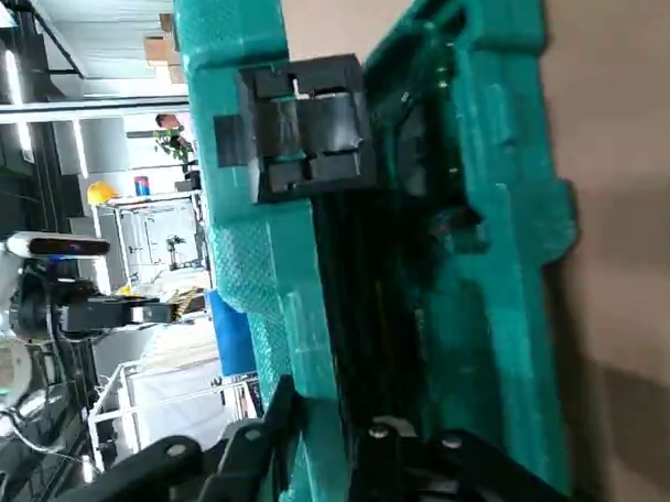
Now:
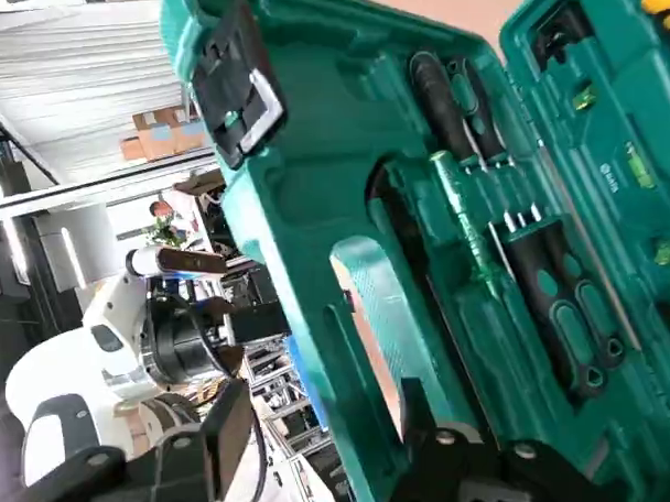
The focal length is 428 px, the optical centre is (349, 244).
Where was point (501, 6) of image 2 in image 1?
hidden
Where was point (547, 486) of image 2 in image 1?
on the gripper
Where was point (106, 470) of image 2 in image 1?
on the gripper
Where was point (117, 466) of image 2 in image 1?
on the gripper
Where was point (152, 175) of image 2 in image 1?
[123, 112]
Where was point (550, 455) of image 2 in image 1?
on the gripper
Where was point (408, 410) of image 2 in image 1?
on the gripper
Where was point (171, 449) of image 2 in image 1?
on the gripper
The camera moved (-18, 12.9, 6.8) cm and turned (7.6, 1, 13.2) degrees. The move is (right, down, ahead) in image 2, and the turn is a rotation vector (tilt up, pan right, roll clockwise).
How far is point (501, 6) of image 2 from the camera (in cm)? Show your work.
Same point in image 1: hidden, so can't triangulate
Estimated depth ~ 35.5 cm
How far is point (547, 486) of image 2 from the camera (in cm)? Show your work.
Same point in image 1: it moves with the camera, so can't triangulate
Estimated depth ~ 8.7 cm
